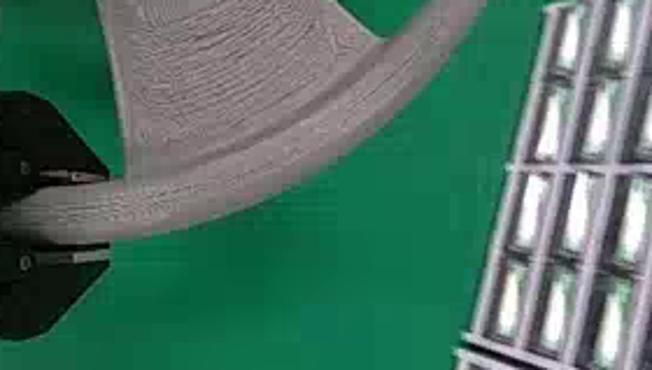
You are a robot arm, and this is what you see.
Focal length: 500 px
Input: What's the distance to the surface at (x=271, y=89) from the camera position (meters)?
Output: 0.138 meters
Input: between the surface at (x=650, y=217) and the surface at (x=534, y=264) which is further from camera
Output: The surface at (x=534, y=264)
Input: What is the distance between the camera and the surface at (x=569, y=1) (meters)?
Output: 0.481 meters
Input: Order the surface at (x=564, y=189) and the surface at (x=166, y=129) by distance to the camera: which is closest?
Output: The surface at (x=166, y=129)
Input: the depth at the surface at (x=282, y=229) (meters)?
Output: 0.349 meters
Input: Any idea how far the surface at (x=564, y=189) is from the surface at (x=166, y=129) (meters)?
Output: 0.377 meters
